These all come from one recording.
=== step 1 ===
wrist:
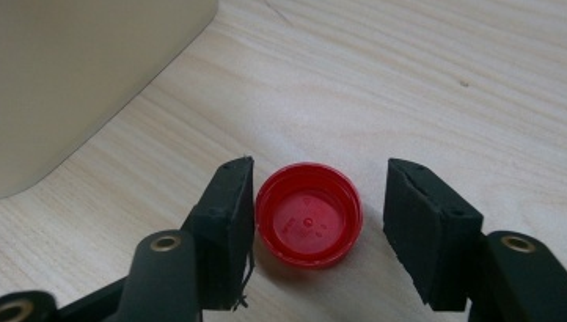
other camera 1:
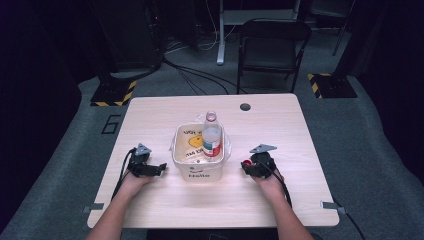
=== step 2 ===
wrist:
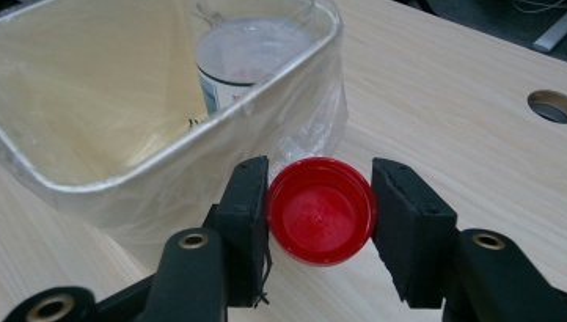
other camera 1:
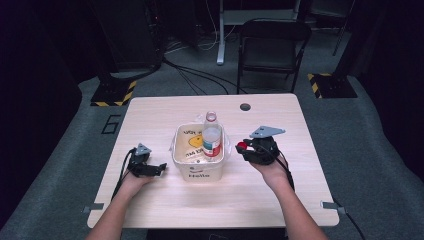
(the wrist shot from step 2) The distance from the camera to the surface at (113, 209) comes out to 4.8 in.
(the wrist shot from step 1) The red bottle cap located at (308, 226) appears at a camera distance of 4.4 in.
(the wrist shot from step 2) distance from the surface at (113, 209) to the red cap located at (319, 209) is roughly 3.0 in
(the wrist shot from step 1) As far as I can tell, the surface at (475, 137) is 5.0 in from the camera.
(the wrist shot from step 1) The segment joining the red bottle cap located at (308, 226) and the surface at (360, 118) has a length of 1.9 in.
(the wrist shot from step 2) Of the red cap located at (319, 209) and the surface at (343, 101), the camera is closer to the red cap located at (319, 209).
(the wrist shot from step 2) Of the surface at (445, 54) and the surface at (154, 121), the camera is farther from the surface at (445, 54).
